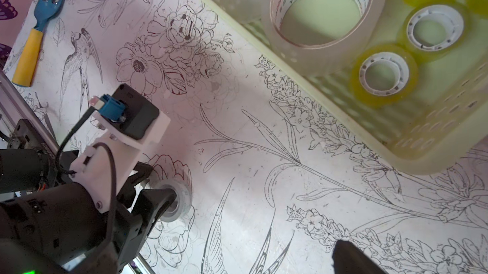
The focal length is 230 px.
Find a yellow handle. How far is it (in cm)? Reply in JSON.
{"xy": [27, 62], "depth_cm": 41.5}
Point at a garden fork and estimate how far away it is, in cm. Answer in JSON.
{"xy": [48, 8], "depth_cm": 41.7}
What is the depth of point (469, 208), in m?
0.18
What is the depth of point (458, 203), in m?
0.18
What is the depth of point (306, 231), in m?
0.22
